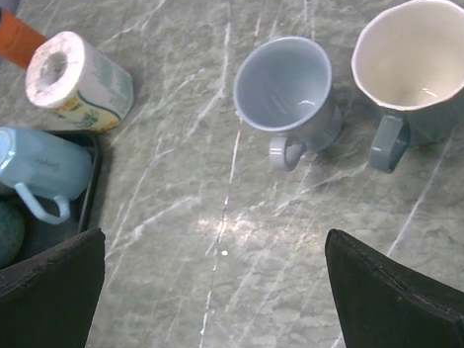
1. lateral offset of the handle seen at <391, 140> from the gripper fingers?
0.117 m to the right
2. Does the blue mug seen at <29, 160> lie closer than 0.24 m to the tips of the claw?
no
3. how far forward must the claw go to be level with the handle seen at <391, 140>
0.118 m
